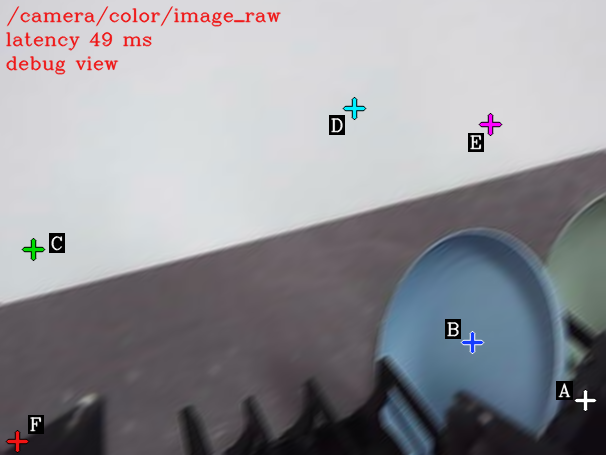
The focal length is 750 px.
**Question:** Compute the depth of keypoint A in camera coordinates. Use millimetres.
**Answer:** roughly 382 mm

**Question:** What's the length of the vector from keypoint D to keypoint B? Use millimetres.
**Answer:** roughly 409 mm

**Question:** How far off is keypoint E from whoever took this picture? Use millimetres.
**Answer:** roughly 1013 mm

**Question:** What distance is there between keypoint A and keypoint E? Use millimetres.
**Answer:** roughly 678 mm

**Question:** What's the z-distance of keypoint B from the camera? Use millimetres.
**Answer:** roughly 603 mm

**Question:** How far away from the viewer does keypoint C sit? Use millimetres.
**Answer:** roughly 854 mm

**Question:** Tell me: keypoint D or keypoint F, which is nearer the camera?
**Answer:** keypoint F

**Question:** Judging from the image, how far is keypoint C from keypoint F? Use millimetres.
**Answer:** roughly 257 mm

